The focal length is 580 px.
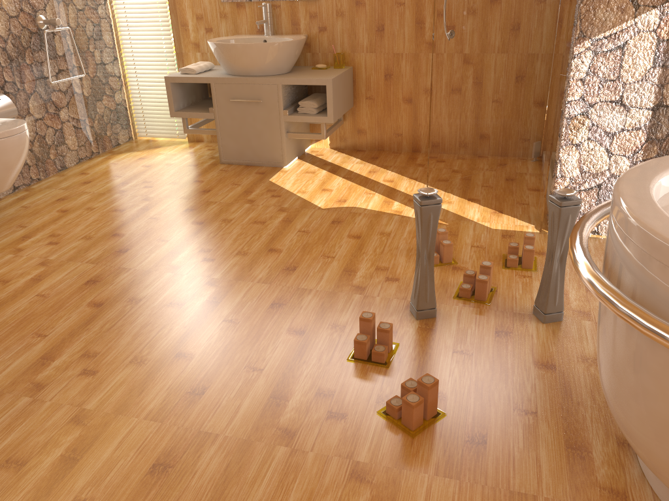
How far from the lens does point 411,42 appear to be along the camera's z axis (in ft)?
12.2

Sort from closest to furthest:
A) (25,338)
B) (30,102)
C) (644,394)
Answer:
(644,394) → (25,338) → (30,102)

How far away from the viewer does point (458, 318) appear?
2.10m

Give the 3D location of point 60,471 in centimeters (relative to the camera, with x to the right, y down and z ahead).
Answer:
(-71, 57, 150)

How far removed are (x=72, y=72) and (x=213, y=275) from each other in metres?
2.26

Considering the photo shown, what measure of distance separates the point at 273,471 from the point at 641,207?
1.06 m

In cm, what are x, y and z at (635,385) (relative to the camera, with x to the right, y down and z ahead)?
(62, 28, 119)

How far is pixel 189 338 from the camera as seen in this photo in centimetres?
203

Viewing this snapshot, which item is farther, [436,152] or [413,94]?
[413,94]

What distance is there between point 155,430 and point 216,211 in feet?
5.50

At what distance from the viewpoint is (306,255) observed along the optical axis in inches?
102

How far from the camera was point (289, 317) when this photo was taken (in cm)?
214

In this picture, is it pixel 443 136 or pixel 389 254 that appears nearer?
pixel 389 254

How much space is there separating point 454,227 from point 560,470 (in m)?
1.53

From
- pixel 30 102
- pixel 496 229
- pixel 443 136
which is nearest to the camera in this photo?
pixel 496 229

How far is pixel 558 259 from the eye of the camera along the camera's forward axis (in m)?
1.96

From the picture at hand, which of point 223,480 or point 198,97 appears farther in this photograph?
point 198,97

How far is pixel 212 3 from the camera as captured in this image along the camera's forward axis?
13.0ft

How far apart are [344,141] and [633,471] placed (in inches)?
121

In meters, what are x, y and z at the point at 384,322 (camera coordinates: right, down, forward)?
(0.17, 0.24, 1.92)

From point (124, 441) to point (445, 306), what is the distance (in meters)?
1.19

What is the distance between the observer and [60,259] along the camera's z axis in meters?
2.64

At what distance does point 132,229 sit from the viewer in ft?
9.62
